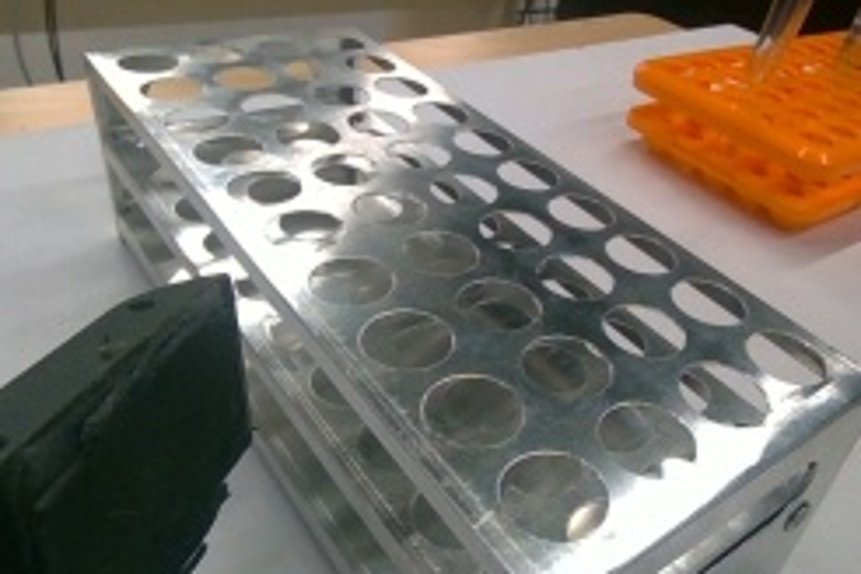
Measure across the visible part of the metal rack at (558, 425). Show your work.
True size ≈ 12.1 cm
Opposite edges: (302, 508), (541, 154)
Apparent size = √((541 - 302)² + (508 - 154)²) = 427 px
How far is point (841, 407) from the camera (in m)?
0.161
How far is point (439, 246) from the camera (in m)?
0.185
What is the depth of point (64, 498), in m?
0.060
